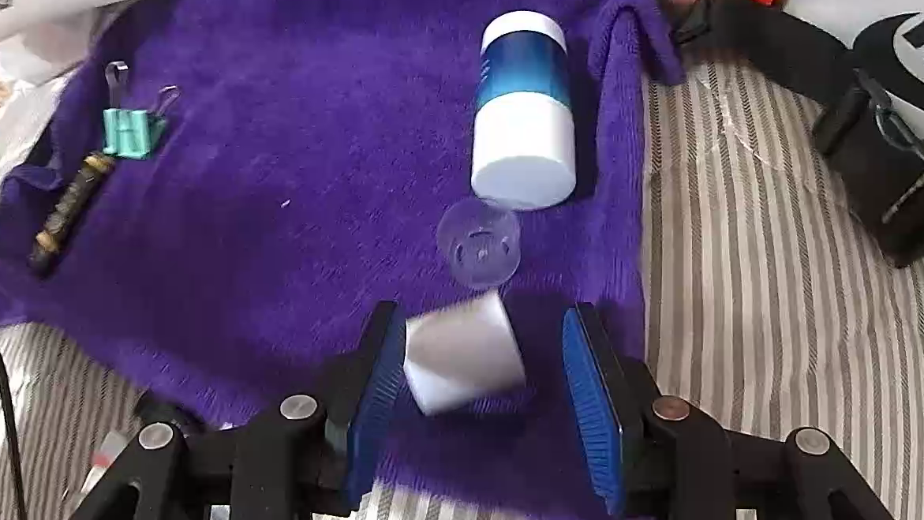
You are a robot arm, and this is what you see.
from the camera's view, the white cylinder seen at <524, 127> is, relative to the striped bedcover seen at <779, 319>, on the left.
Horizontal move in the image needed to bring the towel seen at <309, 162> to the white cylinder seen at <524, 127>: right.
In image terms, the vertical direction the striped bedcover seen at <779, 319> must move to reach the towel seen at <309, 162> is up.
